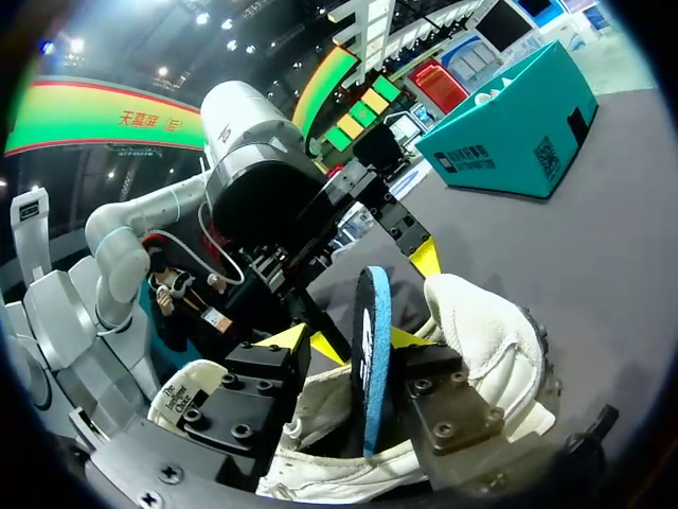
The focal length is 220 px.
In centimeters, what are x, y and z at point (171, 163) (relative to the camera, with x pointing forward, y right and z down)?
(459.8, -480.6, -223.1)

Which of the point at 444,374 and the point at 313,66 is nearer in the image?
the point at 444,374

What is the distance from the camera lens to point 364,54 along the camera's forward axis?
5631 mm

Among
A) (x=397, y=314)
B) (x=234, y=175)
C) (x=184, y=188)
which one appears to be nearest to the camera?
(x=234, y=175)

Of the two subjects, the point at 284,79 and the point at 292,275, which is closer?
the point at 292,275

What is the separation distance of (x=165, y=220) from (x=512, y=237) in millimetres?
692

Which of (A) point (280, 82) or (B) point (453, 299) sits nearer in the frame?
(B) point (453, 299)

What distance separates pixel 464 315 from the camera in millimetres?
81

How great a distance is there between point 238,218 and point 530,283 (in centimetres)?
24.8

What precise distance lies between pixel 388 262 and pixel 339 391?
1.240 ft

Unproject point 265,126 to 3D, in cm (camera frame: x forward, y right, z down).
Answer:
(18.3, -7.4, -11.1)

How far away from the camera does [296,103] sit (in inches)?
244.44

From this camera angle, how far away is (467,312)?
8.1cm

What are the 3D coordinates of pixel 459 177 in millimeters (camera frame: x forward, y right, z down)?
(423, 248, -143)

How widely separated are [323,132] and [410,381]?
8173 millimetres

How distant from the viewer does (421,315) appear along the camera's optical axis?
0.261 metres

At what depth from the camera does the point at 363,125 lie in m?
6.774

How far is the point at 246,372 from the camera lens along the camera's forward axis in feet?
0.233

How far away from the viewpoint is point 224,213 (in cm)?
12.6

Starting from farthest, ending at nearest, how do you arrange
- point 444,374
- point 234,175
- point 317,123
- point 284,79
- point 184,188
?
point 317,123 → point 284,79 → point 184,188 → point 234,175 → point 444,374

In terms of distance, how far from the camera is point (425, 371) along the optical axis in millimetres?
72

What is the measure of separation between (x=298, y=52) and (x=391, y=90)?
337.0 centimetres

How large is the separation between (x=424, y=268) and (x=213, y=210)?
0.134m
